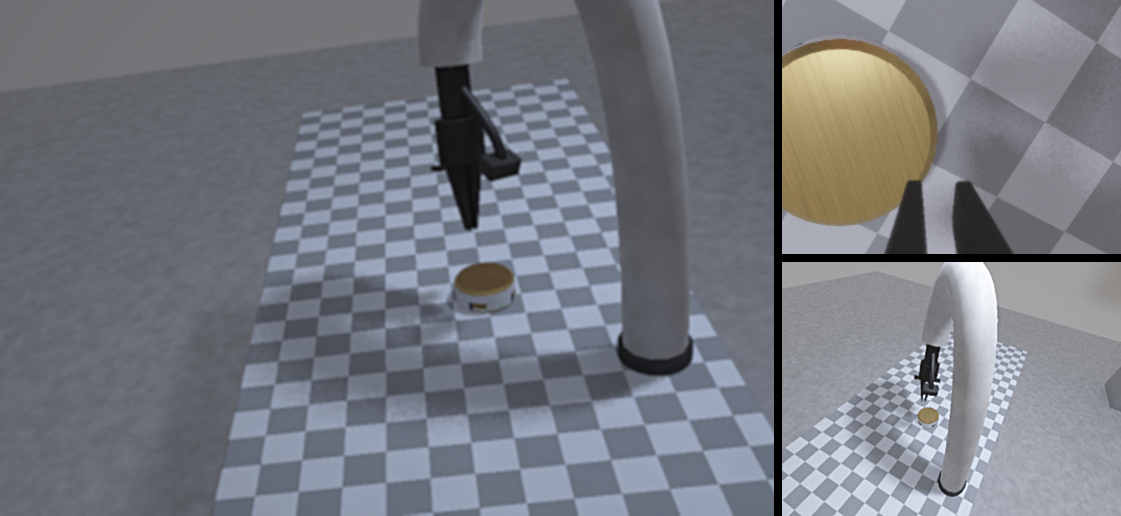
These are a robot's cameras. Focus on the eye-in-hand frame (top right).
> Under 30 cm from the camera, the can at (838, 131)? Answer in JSON.
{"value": true}
> closer one? the point at (1114, 233) / the point at (795, 182)
Answer in JSON.
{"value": "point at (795, 182)"}
> Say the depth of the point at (816, 33). In cm, please. Answer in JSON.
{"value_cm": 19.8}
> How distant is the point at (1114, 233) from the can at (838, 131)? In cm, please. Answer in JSON.
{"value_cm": 18.0}
